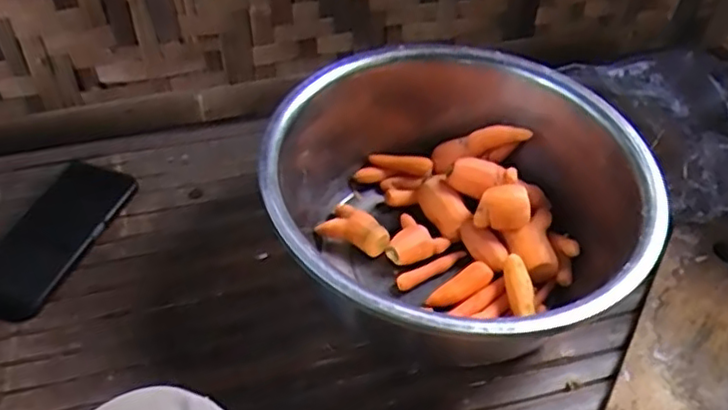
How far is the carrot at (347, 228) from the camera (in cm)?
60.3
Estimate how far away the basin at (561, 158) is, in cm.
56.2
